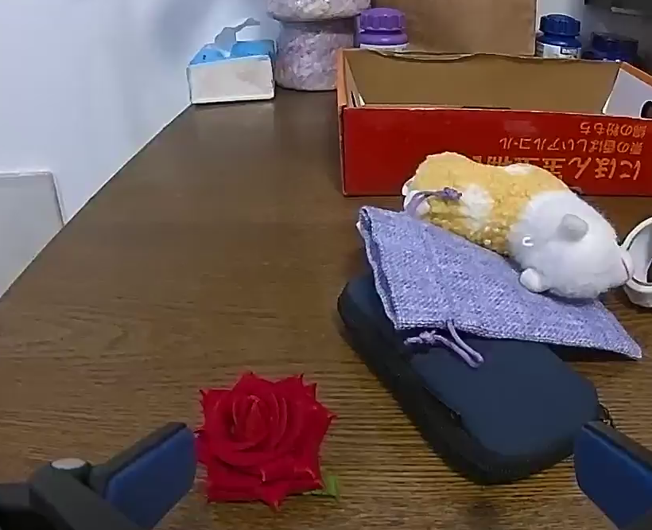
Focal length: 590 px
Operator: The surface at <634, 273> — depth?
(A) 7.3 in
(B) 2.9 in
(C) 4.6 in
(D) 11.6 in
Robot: (D)
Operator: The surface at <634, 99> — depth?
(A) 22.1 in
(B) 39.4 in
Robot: (A)
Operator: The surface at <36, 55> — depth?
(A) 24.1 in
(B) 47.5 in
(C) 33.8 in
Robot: (C)
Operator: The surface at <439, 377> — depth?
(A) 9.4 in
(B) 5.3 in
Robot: (A)
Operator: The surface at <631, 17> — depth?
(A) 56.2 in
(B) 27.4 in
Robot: (B)
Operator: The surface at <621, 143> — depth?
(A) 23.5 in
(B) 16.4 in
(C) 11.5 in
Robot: (B)
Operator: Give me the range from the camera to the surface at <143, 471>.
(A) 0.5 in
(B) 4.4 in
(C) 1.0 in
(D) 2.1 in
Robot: (B)
